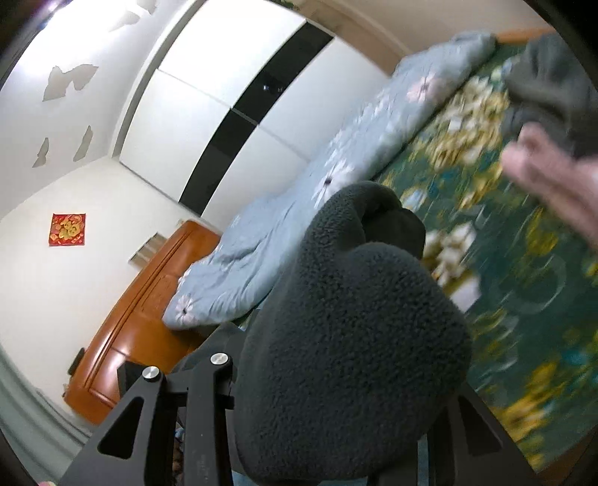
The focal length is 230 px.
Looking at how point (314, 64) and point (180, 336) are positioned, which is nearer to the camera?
point (180, 336)

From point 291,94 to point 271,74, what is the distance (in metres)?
0.234

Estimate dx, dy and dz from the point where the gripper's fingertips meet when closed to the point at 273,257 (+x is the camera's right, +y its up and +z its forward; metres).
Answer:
(-0.095, 0.036, 0.741)

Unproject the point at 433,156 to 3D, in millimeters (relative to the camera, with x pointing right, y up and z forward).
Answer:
(299, 222, 408)

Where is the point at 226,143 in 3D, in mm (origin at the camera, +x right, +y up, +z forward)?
(-598, 949, 1682)

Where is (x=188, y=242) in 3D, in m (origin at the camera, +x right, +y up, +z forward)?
(-0.848, 0.112, 1.631)

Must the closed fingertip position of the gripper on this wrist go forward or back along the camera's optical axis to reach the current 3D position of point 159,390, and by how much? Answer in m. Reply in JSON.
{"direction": "back", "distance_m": 0.069}

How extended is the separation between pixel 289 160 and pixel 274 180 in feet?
0.686

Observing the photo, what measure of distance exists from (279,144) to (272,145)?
5.5 cm

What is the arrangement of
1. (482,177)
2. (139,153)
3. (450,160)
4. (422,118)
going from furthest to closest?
(139,153) > (422,118) > (450,160) > (482,177)

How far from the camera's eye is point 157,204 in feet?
5.971

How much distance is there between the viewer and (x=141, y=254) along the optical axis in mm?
1423

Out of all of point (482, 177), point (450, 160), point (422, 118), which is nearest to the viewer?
point (482, 177)

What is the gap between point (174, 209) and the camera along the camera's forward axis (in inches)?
75.76

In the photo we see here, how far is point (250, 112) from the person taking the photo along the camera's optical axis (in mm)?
1533

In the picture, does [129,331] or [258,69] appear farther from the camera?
[258,69]

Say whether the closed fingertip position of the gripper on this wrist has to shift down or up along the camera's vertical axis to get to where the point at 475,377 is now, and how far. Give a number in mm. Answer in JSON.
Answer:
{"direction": "down", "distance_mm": 82}

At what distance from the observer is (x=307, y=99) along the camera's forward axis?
1.460 m

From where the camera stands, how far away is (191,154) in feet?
5.681

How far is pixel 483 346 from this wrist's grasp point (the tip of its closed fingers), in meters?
0.197

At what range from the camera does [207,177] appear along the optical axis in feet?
6.081

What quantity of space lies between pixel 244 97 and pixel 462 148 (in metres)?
1.715

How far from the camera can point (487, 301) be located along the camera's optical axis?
0.605 ft

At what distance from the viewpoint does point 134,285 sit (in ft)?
3.758

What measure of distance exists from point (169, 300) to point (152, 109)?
173.1 cm

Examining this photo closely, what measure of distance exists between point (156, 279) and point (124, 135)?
1.703m

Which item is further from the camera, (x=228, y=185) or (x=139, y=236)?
(x=228, y=185)
